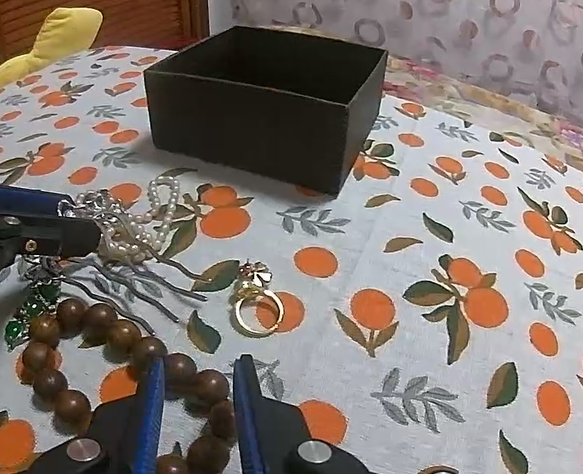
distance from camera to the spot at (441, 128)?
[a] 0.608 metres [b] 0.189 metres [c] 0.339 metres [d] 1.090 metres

[c]

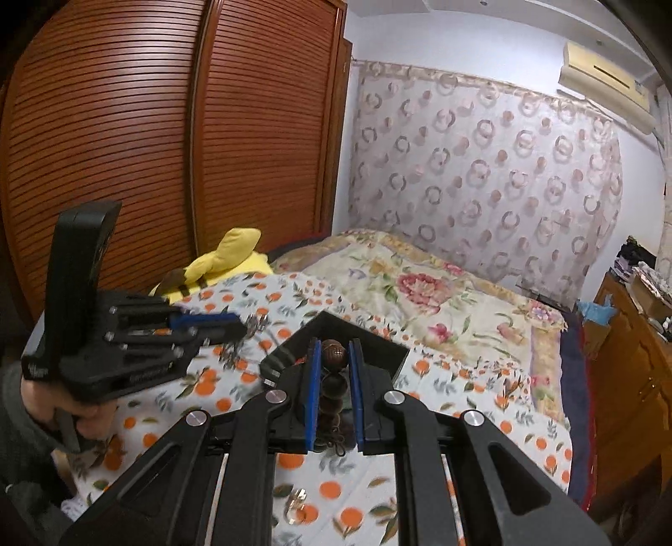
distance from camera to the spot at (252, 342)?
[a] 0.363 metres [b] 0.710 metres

[a]

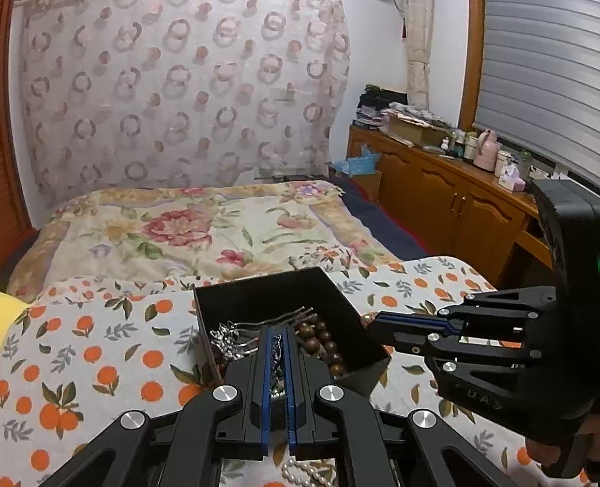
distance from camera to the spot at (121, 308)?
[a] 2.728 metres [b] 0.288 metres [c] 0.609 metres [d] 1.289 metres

[b]

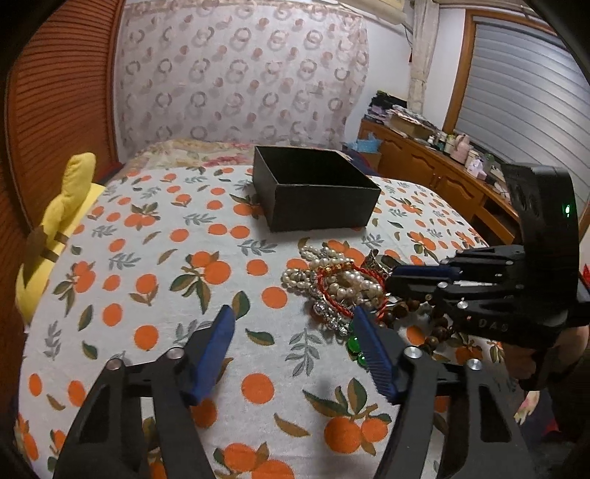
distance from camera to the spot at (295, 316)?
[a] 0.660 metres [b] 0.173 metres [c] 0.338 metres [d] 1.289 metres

[b]

